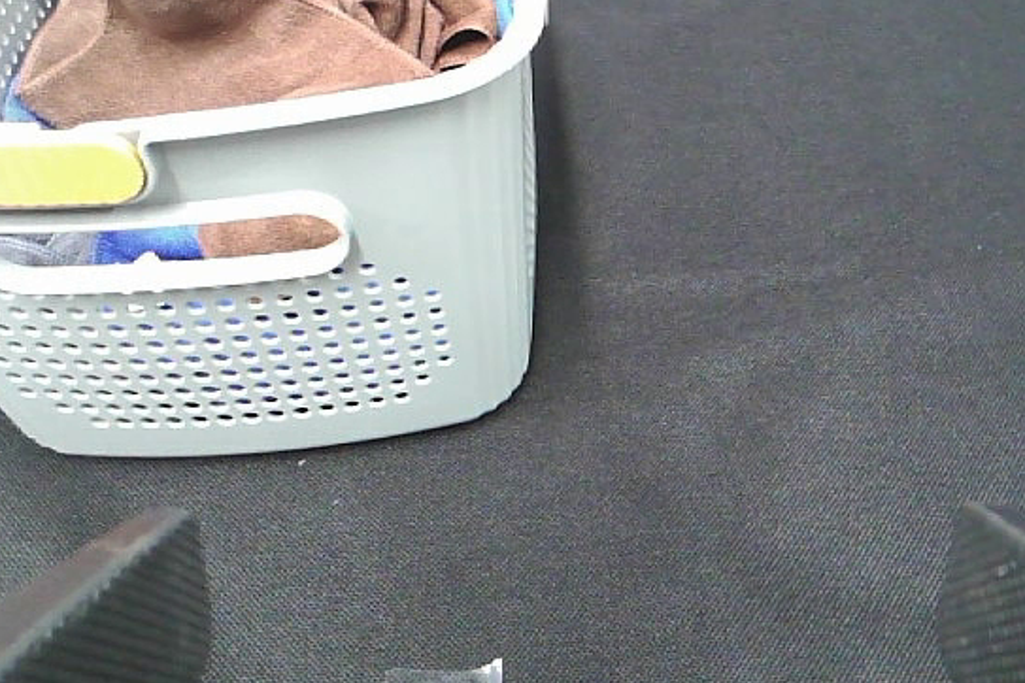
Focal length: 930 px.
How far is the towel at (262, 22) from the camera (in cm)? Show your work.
Real size ≈ 22.7 cm
Endpoints: (44, 22), (495, 22)
Size in the image = 495 - 44 = 451 px
Distance = focal length × real size / size in the image = 930 × 22.7 / 451 = 46.8 cm
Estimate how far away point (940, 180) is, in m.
0.532
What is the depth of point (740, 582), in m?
0.377
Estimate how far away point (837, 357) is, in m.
0.450
